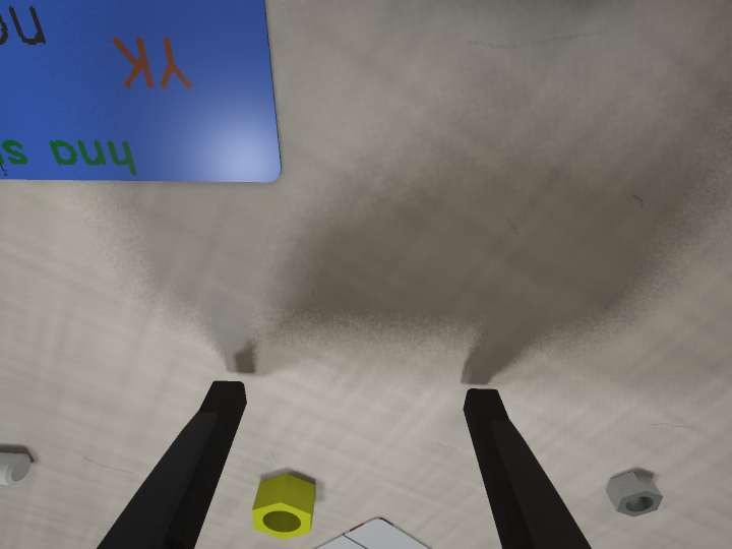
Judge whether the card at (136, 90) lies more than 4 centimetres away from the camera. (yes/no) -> yes
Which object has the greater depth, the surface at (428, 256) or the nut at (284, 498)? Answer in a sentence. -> Depth comparison of the surface at (428, 256) and the nut at (284, 498): the farther is the nut at (284, 498).
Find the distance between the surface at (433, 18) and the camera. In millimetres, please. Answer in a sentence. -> The range from the camera to the surface at (433, 18) is 67 millimetres.
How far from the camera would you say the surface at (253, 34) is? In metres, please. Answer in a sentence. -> The surface at (253, 34) is at a depth of 0.068 metres.
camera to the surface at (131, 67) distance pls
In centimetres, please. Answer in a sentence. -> Looking through the camera, the surface at (131, 67) is about 7.1 centimetres away.
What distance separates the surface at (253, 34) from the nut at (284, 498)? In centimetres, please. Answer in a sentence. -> Measured point to point, the surface at (253, 34) and the nut at (284, 498) are 12.8 centimetres apart.
